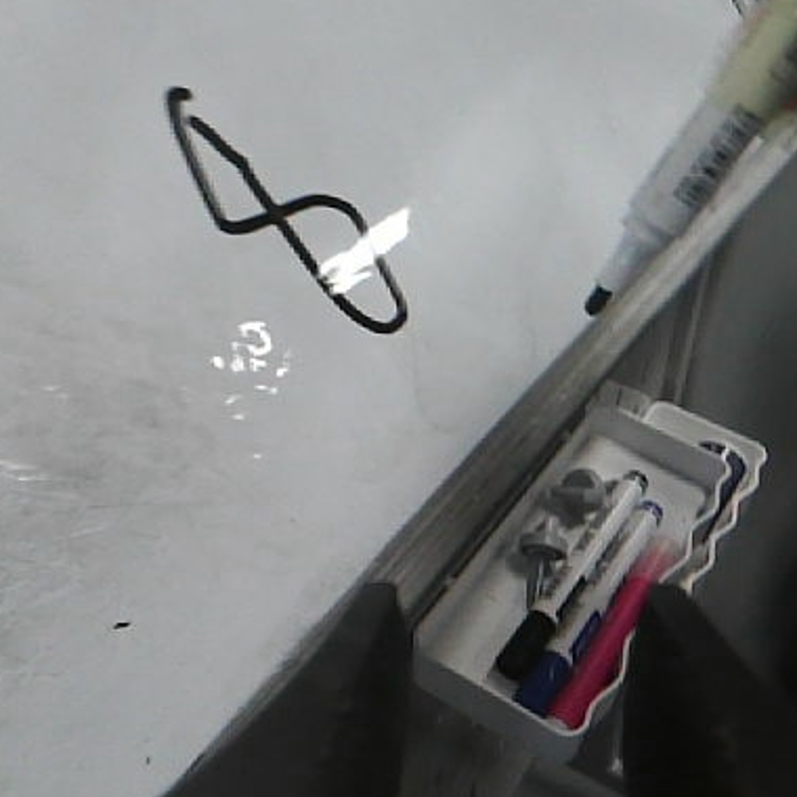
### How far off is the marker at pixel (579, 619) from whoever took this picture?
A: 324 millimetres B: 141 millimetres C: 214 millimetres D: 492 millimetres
D

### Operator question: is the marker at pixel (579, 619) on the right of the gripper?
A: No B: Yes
B

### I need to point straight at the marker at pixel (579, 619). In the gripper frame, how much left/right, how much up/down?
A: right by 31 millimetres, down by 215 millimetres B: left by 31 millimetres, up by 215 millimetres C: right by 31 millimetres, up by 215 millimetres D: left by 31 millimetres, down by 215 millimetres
A

